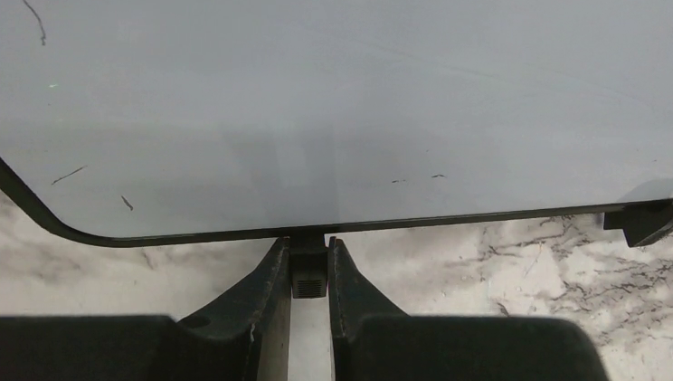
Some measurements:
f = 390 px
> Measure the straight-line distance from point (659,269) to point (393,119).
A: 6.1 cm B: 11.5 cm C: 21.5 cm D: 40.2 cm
C
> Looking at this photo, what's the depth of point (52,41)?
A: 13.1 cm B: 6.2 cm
B
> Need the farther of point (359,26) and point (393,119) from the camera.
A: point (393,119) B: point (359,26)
A
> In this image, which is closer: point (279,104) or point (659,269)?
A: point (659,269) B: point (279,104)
B
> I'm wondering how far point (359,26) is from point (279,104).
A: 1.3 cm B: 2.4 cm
B
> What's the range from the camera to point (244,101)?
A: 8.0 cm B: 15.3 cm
A
